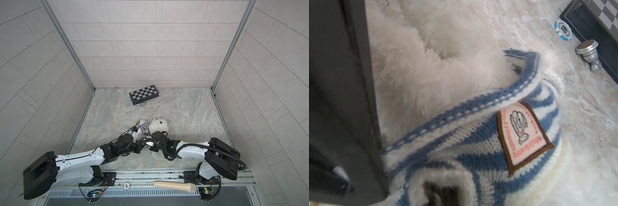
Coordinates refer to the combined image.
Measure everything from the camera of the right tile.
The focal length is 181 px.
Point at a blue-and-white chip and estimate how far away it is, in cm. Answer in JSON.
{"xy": [564, 30], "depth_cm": 32.3}
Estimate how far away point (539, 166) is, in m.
0.096
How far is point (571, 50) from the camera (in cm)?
31.4
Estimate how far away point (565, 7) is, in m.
0.358
